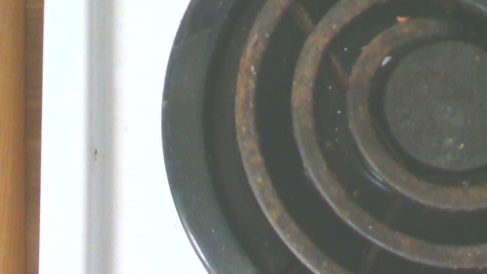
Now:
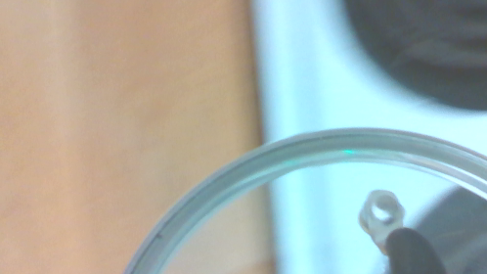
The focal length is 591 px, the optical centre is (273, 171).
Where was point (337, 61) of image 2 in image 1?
out of view
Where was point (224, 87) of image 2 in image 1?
out of view
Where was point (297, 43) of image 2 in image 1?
out of view
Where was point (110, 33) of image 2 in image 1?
out of view
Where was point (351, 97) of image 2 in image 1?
out of view
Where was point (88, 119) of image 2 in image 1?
out of view
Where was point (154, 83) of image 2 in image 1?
out of view
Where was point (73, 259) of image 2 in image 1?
out of view
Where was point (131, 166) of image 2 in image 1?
out of view
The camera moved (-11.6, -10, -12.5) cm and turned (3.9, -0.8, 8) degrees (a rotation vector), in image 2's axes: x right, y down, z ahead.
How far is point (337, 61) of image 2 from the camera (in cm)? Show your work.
Same point in image 1: out of view, so can't triangulate
Depth by eye ≈ 37.2 cm
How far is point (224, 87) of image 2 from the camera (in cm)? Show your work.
Same point in image 1: out of view, so can't triangulate
Depth by eye ≈ 37.0 cm
